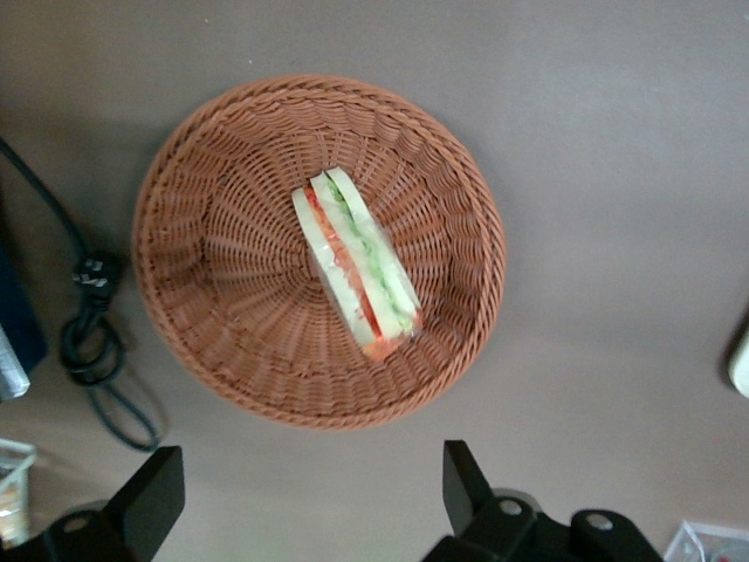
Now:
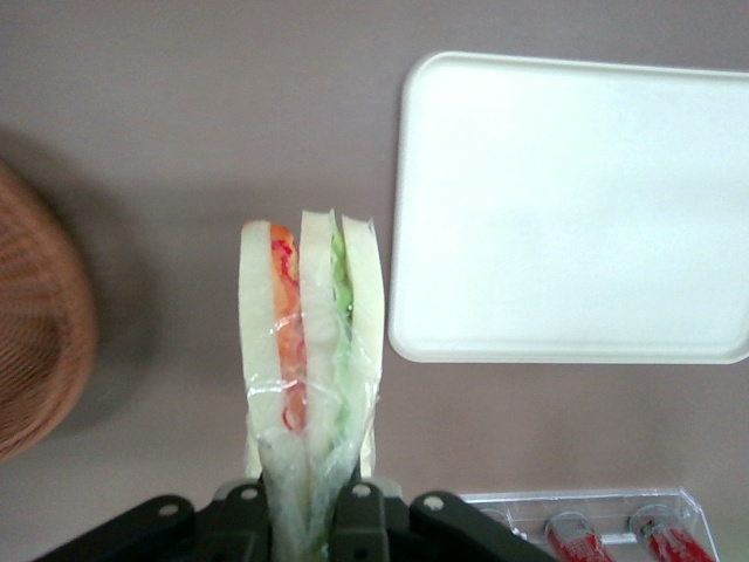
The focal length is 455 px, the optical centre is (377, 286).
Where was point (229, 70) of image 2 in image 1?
[675, 85]
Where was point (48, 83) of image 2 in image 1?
[495, 76]
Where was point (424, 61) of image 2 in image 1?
out of view
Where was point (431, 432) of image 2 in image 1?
[721, 465]
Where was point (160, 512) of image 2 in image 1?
on the gripper
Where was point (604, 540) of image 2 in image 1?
out of view
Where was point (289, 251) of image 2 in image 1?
moved
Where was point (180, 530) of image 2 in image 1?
on the gripper
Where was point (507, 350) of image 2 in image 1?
out of view
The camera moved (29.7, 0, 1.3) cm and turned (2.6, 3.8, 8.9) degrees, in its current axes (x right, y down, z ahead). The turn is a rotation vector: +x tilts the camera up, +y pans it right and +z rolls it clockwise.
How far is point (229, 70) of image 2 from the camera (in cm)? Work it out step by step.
Match in image 1: (675, 85)
Lens distortion: small
Without the rotation = (675, 85) rotated by (-2.6, -3.8, -8.9) degrees = (598, 77)
Parallax in x = 598 - 229 = 369 px
Pixels from centre = 598 - 377 = 221 px
Depth = (focal length * move right - pixels from centre * move ahead) / parallax = (455 * 29.7 - 221 * 1.3) / 369 = (13513.5 - 287.3) / 369 = 13226.2 / 369 = 35.8 cm
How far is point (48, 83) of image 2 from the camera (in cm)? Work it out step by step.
Match in image 1: (495, 76)
Lens distortion: small
Without the rotation = (495, 76) rotated by (-2.6, -3.8, -8.9) degrees = (430, 90)
Parallax in x = 430 - 48 = 382 px
Pixels from centre = 430 - 377 = 53 px
Depth = (focal length * move right - pixels from centre * move ahead) / parallax = (455 * 29.7 - 53 * 1.3) / 382 = (13513.5 - 68.9) / 382 = 13444.6 / 382 = 35.2 cm
